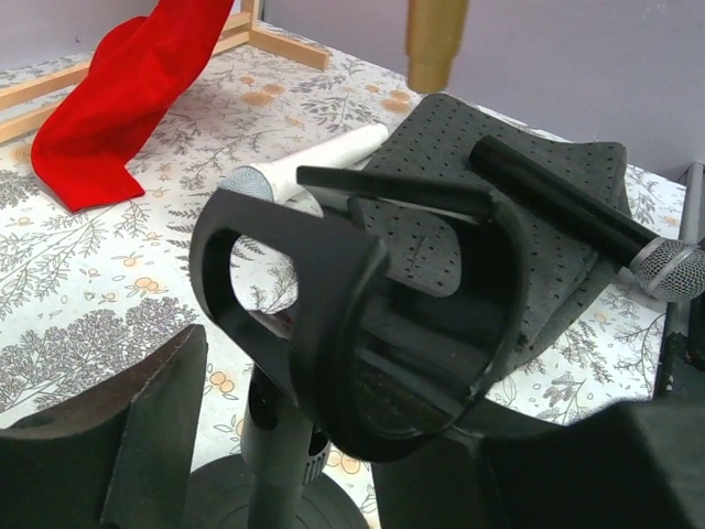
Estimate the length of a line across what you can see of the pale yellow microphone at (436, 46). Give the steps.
Physical size ≈ 2.9 cm
Edges: (407, 46), (459, 46)
Size in the image = 459 - 407 = 52 px
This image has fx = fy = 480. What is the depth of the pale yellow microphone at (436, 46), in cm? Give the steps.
Distance = focal length · physical size / size in the image = 480 · 2.9 / 52 = 26.8 cm
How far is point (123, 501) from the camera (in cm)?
6.7
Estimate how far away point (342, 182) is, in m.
0.10
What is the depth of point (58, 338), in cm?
29.3
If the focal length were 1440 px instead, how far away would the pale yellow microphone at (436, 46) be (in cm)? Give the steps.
Distance = focal length · physical size / size in the image = 1440 · 2.9 / 52 = 80.3 cm
